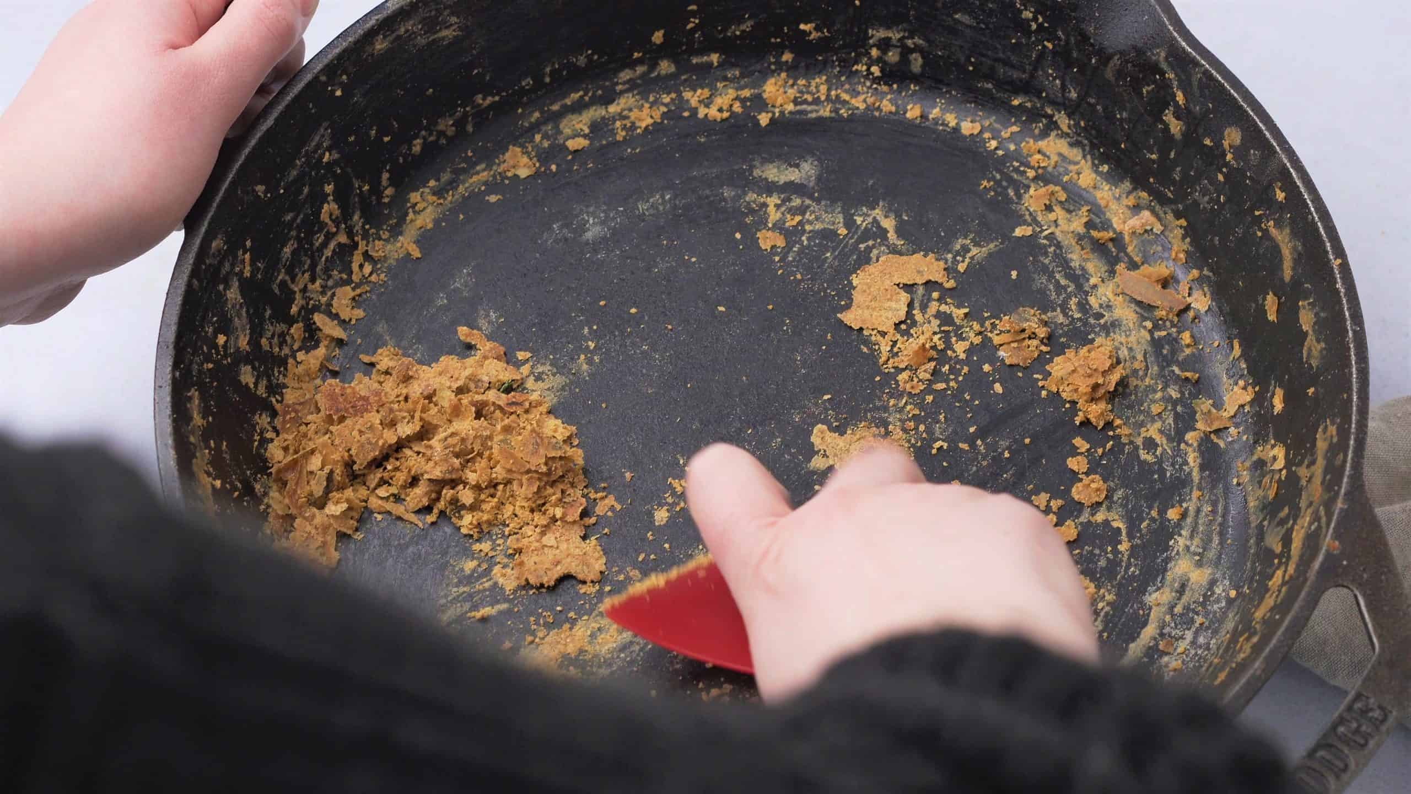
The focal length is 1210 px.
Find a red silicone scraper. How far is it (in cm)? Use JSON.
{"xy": [686, 615], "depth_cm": 29.7}
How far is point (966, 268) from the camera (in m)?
0.35
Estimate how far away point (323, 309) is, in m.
0.36
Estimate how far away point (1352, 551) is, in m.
0.26
